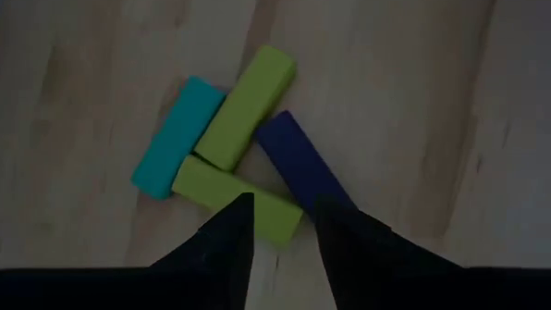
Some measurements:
The distance separating the purple block from the fingertips is 5.8 centimeters.
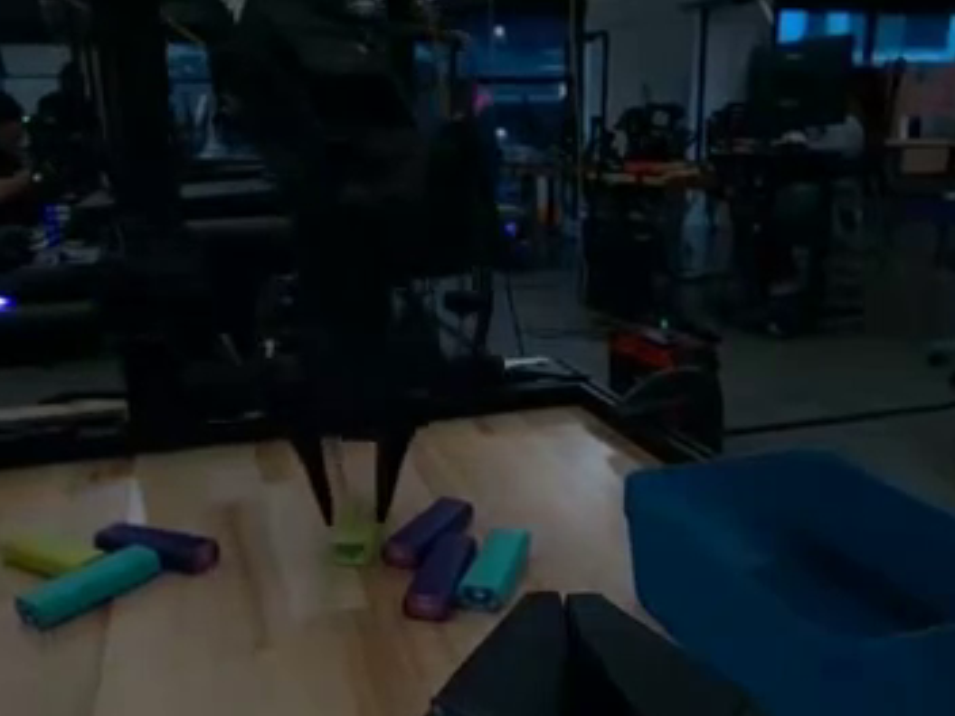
The distance separating the blue bin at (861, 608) from the fingertips is 39.2 centimeters.
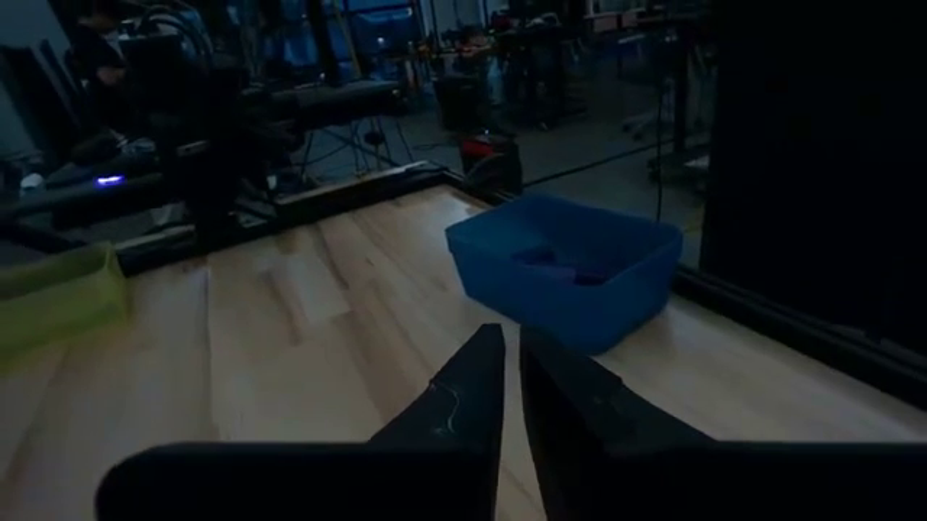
The distance separating the blue bin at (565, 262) from the fingertips is 39.2 centimeters.
